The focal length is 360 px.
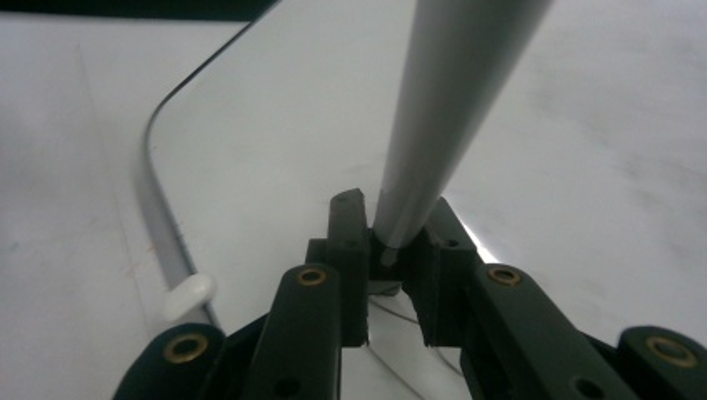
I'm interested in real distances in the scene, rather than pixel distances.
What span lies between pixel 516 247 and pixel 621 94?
0.060 meters

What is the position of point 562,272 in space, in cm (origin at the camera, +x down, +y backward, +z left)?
(2.1, -10.2, -5.9)

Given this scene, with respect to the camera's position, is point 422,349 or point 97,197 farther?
point 97,197

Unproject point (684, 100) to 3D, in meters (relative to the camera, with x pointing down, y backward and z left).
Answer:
(-0.029, -0.107, -0.099)

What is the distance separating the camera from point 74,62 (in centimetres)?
27.3

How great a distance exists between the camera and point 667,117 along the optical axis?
0.107m

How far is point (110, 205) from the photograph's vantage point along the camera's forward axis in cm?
19.6

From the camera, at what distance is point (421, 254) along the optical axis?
8.3 cm

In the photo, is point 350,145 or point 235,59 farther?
point 235,59

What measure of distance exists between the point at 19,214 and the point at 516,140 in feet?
0.754

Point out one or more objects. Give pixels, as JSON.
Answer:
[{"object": "grey pen", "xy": [442, 117]}]

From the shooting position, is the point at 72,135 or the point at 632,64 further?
the point at 72,135

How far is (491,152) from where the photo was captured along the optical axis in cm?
12.2

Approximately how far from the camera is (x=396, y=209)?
0.071 m

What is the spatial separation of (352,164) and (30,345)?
0.146 m

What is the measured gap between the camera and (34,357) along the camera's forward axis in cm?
14.0

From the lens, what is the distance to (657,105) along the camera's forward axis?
0.109 m

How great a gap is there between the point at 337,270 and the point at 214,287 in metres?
0.084
